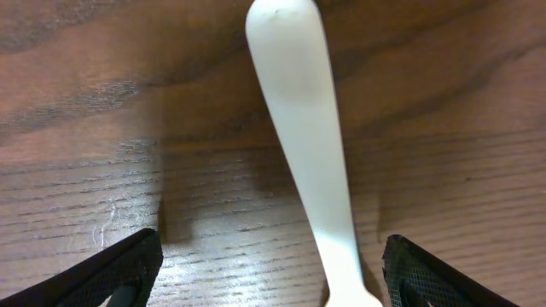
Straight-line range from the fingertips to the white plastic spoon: 7.2 centimeters.
